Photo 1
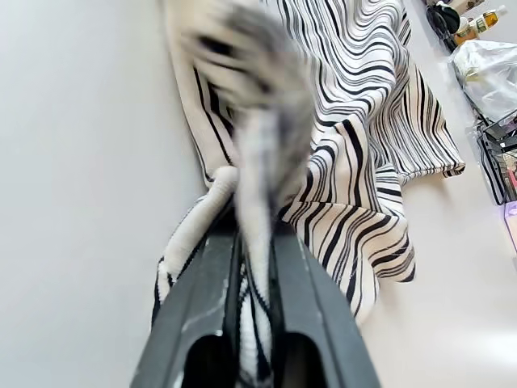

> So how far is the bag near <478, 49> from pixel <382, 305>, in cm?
Approx. 98.7 centimeters
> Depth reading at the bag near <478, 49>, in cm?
Approx. 73.1 centimeters
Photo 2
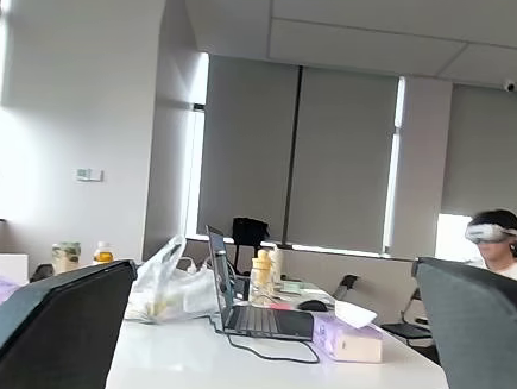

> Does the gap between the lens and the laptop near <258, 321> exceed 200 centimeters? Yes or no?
No
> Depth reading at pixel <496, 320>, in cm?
Approx. 6.2 centimeters
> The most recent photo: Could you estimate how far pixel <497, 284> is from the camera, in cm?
Approx. 6.6 centimeters
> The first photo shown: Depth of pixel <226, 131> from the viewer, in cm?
Approx. 9.6 centimeters
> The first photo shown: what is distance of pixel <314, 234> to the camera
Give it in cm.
Approx. 12.0 centimeters
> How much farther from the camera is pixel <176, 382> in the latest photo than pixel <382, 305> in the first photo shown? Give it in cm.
33.1 centimeters
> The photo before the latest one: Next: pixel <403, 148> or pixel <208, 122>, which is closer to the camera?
Pixel <208, 122>
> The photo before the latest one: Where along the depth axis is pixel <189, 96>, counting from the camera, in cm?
Approx. 10.1 centimeters
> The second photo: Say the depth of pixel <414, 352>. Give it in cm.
Approx. 71.2 centimeters
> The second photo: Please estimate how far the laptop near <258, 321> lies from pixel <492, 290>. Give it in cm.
Approx. 85.0 centimeters
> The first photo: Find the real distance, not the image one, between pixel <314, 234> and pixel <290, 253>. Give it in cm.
Approx. 5.6 centimeters
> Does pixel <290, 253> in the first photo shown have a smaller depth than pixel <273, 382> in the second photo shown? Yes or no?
Yes
